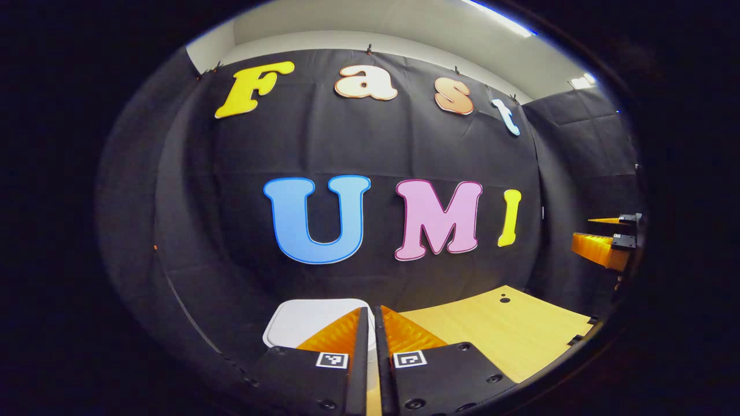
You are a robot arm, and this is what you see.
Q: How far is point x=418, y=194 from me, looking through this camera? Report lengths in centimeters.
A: 59.1cm
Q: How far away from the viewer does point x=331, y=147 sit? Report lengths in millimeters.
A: 540mm
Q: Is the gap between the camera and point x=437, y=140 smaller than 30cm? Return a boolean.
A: False
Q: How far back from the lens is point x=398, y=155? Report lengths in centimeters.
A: 57.8cm
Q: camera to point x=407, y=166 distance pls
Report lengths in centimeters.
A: 58.5cm
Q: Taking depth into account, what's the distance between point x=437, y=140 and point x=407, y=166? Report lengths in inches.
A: 7.0in
